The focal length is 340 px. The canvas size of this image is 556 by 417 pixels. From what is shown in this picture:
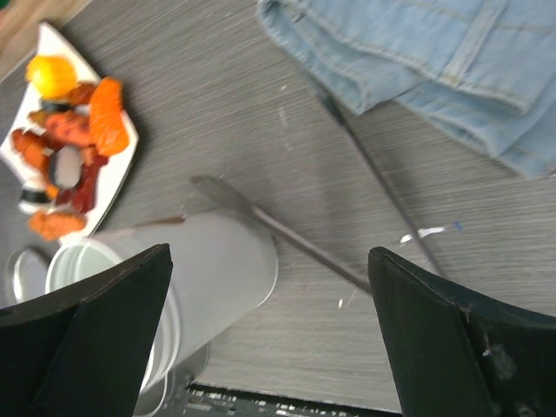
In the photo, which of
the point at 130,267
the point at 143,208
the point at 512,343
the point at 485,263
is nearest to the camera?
the point at 512,343

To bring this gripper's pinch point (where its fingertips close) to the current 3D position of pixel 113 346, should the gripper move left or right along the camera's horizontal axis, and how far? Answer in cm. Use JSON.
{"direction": "left", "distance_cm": 4.4}

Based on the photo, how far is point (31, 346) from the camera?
0.213 ft

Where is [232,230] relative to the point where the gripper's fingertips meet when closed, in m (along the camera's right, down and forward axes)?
(-0.032, -0.003, 0.137)

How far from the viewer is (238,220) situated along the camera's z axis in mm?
309

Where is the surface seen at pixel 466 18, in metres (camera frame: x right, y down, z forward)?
(0.118, -0.118, 0.206)

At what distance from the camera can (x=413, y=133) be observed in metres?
0.251

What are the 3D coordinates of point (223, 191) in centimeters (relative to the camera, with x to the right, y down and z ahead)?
(-4.9, -2.1, 33.7)

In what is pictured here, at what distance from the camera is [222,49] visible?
0.317m

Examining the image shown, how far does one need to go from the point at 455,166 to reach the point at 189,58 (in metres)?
0.262

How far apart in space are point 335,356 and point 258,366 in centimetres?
8.8

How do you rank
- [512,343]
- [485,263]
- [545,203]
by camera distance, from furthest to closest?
[485,263]
[545,203]
[512,343]

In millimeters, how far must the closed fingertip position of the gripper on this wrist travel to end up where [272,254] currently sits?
169

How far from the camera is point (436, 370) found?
0.088m

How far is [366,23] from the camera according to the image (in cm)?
22.7

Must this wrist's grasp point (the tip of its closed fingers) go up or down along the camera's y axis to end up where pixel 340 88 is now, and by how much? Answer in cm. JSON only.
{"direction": "up", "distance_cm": 10.9}

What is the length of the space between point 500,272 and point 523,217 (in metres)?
0.041

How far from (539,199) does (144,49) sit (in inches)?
14.98

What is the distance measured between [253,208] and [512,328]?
0.889 feet

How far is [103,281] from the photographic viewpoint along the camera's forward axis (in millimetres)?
100

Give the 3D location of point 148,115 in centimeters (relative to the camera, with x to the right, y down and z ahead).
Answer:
(-13.7, -10.6, 37.2)

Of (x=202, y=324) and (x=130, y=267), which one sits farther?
(x=202, y=324)

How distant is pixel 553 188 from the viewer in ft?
0.711

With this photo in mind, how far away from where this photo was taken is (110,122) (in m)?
0.360

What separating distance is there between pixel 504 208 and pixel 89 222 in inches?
16.83

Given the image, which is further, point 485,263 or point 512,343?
point 485,263

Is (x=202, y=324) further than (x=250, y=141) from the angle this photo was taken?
No
